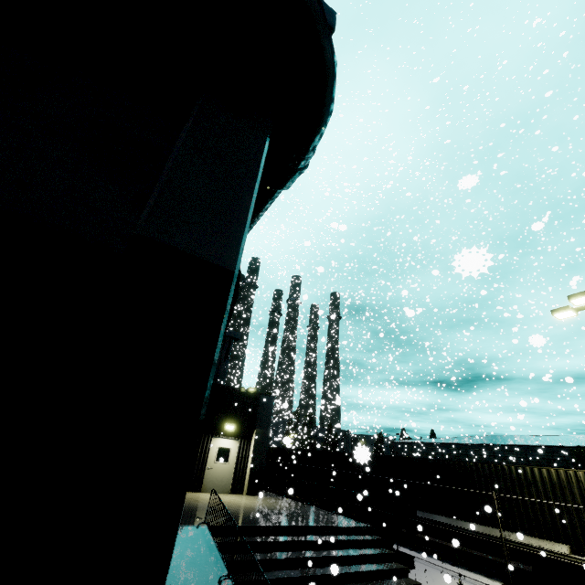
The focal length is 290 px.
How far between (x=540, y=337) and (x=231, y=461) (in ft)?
53.0

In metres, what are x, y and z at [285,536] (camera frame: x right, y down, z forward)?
(-0.22, 7.76, 9.31)

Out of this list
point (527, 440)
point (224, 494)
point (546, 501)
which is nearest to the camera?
point (546, 501)

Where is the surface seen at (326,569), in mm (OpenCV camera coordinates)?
(1001, 8072, 8539)

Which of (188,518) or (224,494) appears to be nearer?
(188,518)

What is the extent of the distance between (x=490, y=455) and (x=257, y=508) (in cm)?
4298

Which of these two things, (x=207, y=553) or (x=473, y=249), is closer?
(x=473, y=249)

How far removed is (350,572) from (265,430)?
28.9 feet

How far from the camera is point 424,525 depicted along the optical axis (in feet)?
47.8

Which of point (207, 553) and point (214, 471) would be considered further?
point (214, 471)

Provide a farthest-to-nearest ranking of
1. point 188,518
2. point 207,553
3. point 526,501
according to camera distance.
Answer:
point 526,501 → point 188,518 → point 207,553

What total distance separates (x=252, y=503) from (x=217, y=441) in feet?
11.8

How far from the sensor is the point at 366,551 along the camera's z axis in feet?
32.0

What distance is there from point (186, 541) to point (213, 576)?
1.39 meters

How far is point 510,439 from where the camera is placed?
44.1 meters

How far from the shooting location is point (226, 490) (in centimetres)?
1477

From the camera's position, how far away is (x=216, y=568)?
6.63 meters

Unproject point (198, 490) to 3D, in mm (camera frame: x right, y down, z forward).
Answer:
(-4517, 9541, 14102)

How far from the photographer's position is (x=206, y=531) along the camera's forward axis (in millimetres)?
8016

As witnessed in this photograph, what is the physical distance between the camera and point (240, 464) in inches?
611

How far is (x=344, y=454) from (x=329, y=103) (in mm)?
21818

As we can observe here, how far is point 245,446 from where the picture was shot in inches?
630

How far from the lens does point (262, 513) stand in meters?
11.0
